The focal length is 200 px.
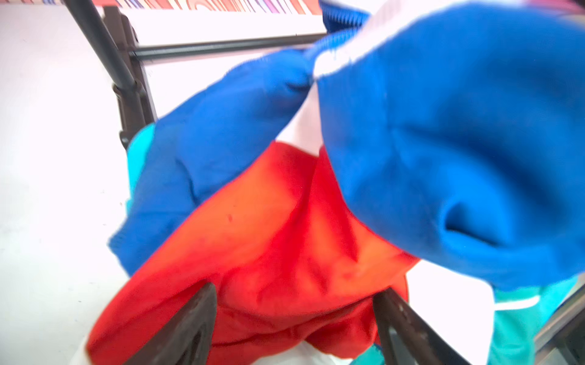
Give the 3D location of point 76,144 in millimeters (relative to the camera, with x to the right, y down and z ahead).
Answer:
(-274, -41, 258)

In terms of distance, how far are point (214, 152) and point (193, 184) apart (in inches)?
0.76

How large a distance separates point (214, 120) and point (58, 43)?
0.434 m

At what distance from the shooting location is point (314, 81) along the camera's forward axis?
0.089m

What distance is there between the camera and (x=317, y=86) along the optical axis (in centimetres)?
8.6

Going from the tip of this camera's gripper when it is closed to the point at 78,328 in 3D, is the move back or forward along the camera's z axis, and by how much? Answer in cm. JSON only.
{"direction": "forward", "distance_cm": 8.8}

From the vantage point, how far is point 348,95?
75mm

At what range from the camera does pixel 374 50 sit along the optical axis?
70mm

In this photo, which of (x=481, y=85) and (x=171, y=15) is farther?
(x=171, y=15)

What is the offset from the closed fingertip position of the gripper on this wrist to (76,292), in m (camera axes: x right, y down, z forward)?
(-0.207, 0.050, 0.099)

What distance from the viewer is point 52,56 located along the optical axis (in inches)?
12.29

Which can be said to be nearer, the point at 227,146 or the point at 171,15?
the point at 227,146

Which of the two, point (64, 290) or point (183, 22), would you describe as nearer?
point (64, 290)

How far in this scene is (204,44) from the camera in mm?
348

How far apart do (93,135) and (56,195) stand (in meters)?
0.082

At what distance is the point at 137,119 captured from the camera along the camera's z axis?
0.829 feet

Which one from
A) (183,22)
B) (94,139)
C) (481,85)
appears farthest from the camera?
(183,22)

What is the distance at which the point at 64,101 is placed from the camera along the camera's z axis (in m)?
0.281

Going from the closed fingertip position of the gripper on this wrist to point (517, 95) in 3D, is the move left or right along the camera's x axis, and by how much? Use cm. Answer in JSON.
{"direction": "right", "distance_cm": 5.4}

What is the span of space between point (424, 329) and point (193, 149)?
124 mm

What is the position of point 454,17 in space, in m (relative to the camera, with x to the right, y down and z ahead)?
(0.043, -0.041, 0.055)

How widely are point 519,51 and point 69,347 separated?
325 millimetres

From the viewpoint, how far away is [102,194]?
0.238 m

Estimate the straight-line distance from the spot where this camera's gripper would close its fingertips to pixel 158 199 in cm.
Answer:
8.5

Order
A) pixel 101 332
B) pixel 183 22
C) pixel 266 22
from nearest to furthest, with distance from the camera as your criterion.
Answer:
pixel 101 332 → pixel 183 22 → pixel 266 22

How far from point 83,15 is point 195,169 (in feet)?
0.736

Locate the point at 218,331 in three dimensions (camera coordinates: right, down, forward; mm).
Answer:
(-38, 71, 103)
